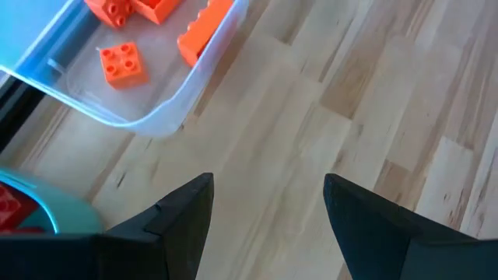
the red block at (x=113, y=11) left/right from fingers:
Left 14.1 cm.
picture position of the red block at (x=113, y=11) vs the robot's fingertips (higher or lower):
Higher.
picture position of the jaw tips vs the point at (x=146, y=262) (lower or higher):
Higher.
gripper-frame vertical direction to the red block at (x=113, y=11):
Up.
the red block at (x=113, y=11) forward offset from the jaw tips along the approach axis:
16.7 cm.
